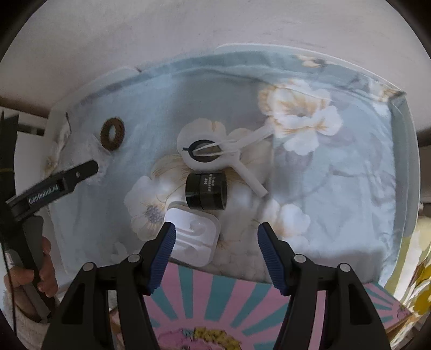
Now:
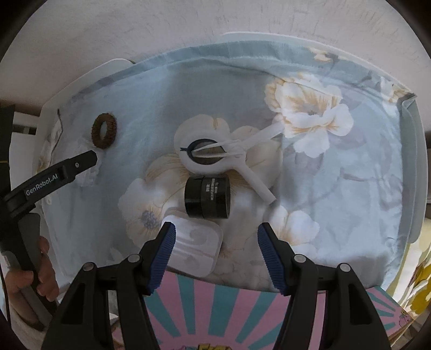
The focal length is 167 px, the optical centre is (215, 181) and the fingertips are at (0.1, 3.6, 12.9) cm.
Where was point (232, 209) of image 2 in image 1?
[229, 201]
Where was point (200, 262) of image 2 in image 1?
[199, 252]
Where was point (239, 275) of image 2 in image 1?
[236, 265]
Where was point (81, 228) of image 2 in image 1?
[87, 224]
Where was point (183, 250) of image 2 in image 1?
[183, 241]
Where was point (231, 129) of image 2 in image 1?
[227, 131]
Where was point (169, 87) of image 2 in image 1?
[172, 94]
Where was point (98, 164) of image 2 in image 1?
[106, 166]
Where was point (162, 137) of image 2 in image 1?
[166, 139]
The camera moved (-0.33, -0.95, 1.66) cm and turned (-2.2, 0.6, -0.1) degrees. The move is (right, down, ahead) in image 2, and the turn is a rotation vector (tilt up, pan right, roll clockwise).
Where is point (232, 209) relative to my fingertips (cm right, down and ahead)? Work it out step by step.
Same point in image 1: (229, 201)
Lens distortion: small
Without the rotation = (229, 201) rotated by (2.2, -0.6, 0.1) degrees = (227, 195)
Disparity in y = 195 - 209 = -14 px
Pixels from centre = 195 - 181 = 14 px
Depth = (focal length * move down - pixels from centre * move ahead) / disparity = (167 * (-0.95) - 14 * 1.66) / (-14) = (-158.65 - 23.24) / (-14) = -181.89 / (-14) = 13.0 cm
Right of the camera = (x - centre x) * depth / focal length = (232 - 215) * 13.0 / 167 = 1.3 cm
Down from the camera = (y - centre y) * depth / focal length = (209 - 181) * 13.0 / 167 = 2.2 cm
From the fingertips = (right, down, depth) - fingertips = (1.3, 2.2, 13.0) - (0.1, 3.6, 12.9) = (1.2, -1.4, 0.1) cm
Would the fingertips close on that exact spot? maybe
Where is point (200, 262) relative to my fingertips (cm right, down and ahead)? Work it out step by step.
Same point in image 1: (199, 252)
Lens distortion: too large to triangulate
Estimated depth ≈ 13.5 cm
Right of the camera ≈ -1.3 cm
Down from the camera ≈ 7.2 cm
From the fingertips = (right, down, depth) - fingertips = (-1.3, 7.2, 13.5) - (0.1, 3.6, 12.9) = (-1.4, 3.6, 0.6) cm
Would the fingertips close on that exact spot? no
